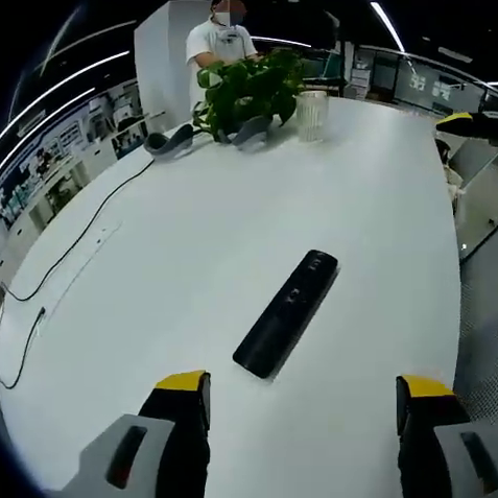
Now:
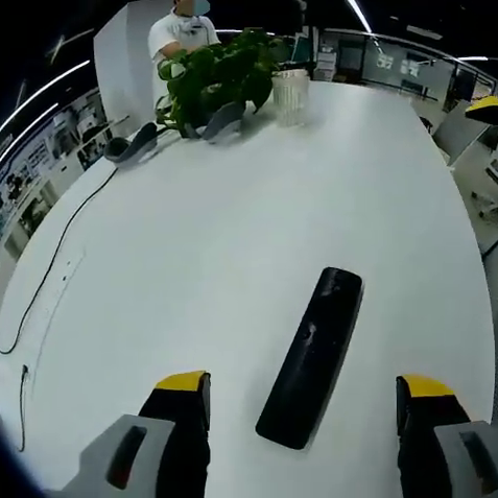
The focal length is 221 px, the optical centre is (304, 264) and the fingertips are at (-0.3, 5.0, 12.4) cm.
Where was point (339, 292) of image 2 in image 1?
[317, 267]
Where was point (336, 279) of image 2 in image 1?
[317, 258]
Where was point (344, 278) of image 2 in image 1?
[323, 258]
